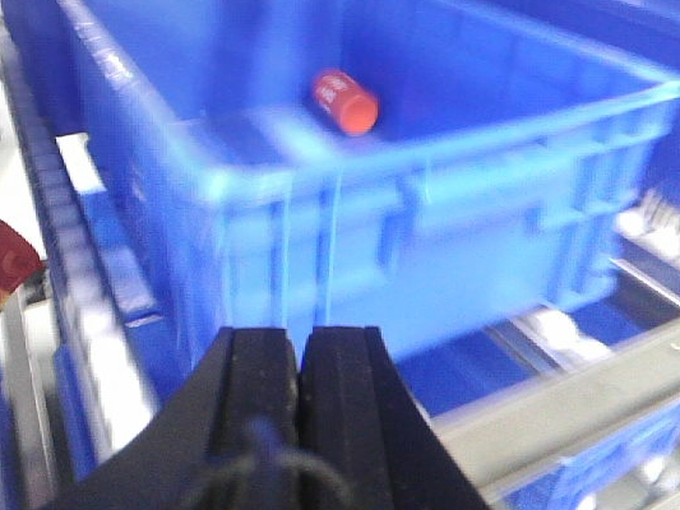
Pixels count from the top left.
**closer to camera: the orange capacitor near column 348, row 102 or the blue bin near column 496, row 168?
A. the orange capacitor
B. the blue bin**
B

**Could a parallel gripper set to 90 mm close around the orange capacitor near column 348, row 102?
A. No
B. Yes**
B

